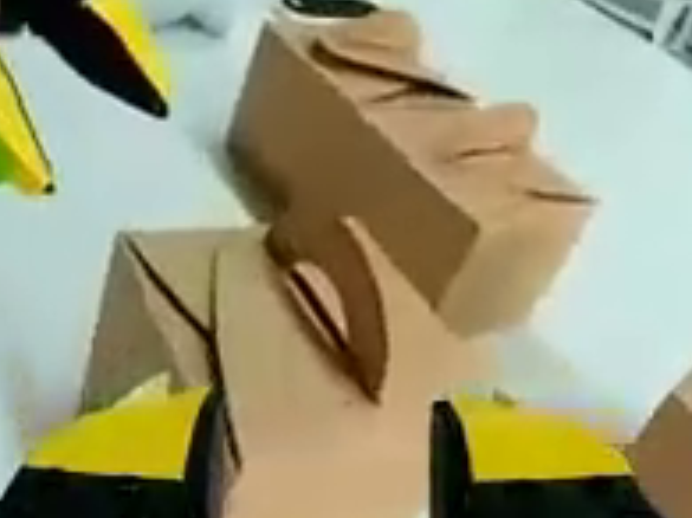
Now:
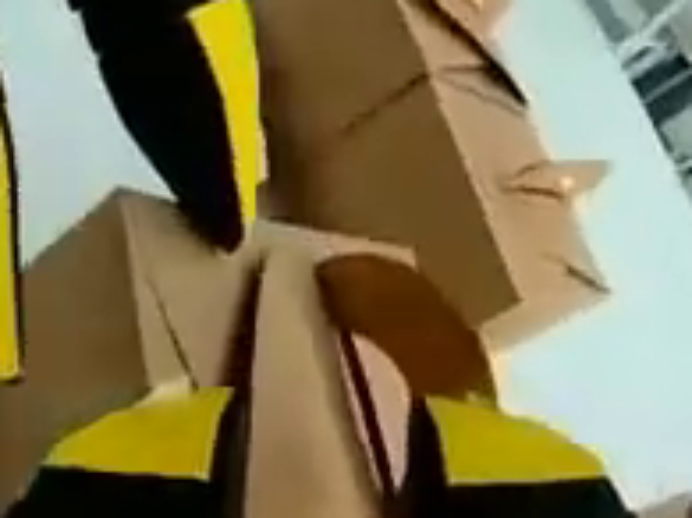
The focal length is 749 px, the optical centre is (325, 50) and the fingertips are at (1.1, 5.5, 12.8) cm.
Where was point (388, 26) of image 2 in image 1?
[324, 96]
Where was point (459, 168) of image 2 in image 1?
[403, 162]
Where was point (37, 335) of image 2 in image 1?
[104, 325]
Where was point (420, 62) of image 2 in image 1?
[352, 107]
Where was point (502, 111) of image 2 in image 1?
[440, 111]
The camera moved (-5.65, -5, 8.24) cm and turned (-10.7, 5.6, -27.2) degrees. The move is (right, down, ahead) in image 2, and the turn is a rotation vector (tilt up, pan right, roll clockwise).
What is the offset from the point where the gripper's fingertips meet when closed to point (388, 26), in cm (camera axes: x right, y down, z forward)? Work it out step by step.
In image 1: (324, 96)
Lens distortion: small
Corrected for the turn = (324, 96) rotated by (10.7, -5.6, 27.2) degrees = (265, -62)
Parallax in x = 265 - 388 = -123 px
Pixels from centre = 265 - 325 = -60 px
Depth = (focal length · move right - pixels from centre · move ahead) / parallax = (749 · (-5.65) - (-60) · 8.24) / (-123) = (-4231.85 - (-494.4)) / (-123) = -3737.45 / (-123) = 30.4 cm
Right of the camera = (x - centre x) · depth / focal length = (388 - 325) · 30.4 / 749 = 2.6 cm
Down from the camera = (y - centre y) · depth / focal length = (26 - 50) · 30.4 / 749 = -1.0 cm
From the fingertips = (right, down, depth) - fingertips = (2.6, -1.0, 30.4) - (1.1, 5.5, 12.8) = (1.5, -6.5, 17.6) cm
Would the fingertips close on that exact spot? no
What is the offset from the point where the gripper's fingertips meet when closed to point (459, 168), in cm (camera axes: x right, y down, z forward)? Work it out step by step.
In image 1: (403, 162)
Lens distortion: small
Corrected for the turn = (403, 162) rotated by (10.7, -5.6, 27.2) degrees = (305, 32)
Parallax in x = 305 - 459 = -154 px
Pixels from centre = 305 - 325 = -20 px
Depth = (focal length · move right - pixels from centre · move ahead) / parallax = (749 · (-5.65) - (-20) · 8.24) / (-154) = (-4231.85 - (-164.8)) / (-154) = -4067.05 / (-154) = 26.4 cm
Right of the camera ≈ 4.8 cm
Down from the camera ≈ 4.3 cm
From the fingertips = (right, down, depth) - fingertips = (4.8, 4.3, 26.4) - (1.1, 5.5, 12.8) = (3.7, -1.2, 13.6) cm
Would the fingertips close on that exact spot? no
